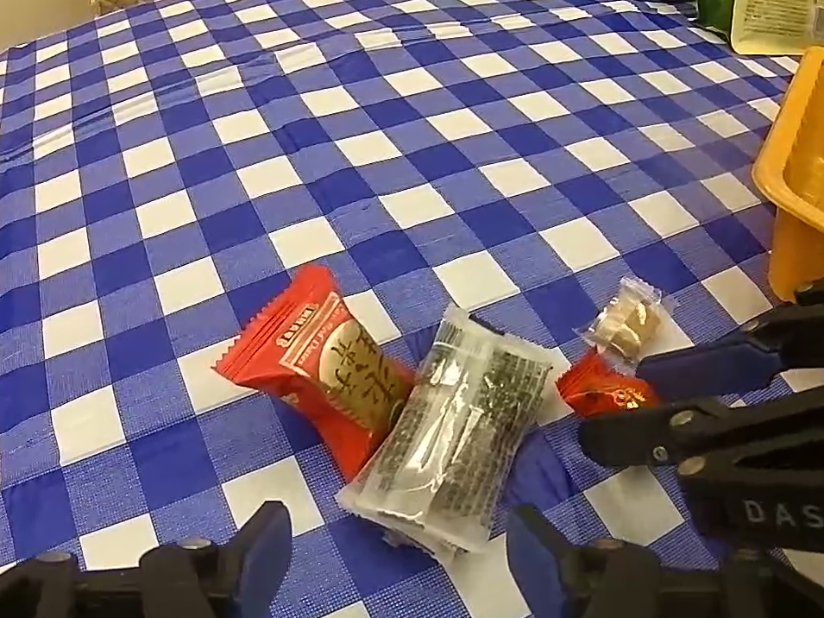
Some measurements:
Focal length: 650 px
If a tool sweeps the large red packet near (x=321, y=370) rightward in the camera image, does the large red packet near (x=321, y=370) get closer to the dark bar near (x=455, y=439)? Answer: Yes
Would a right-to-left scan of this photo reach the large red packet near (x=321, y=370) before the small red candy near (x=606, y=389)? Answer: No
